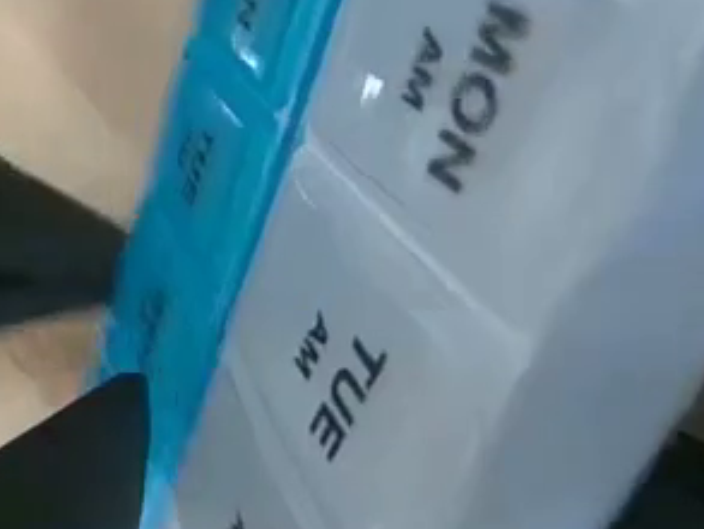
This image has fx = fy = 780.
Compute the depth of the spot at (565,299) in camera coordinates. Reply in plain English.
The spot at (565,299) sits 2.7 inches from the camera.

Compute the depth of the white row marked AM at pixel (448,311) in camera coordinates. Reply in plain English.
The white row marked AM at pixel (448,311) sits 3.0 inches from the camera.

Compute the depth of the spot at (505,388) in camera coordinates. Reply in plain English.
The spot at (505,388) sits 2.8 inches from the camera.

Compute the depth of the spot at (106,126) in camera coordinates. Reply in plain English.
The spot at (106,126) sits 7.9 inches from the camera.

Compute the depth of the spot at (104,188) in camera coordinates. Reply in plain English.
The spot at (104,188) sits 8.0 inches from the camera.

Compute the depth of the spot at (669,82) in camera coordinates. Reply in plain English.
The spot at (669,82) sits 2.4 inches from the camera.

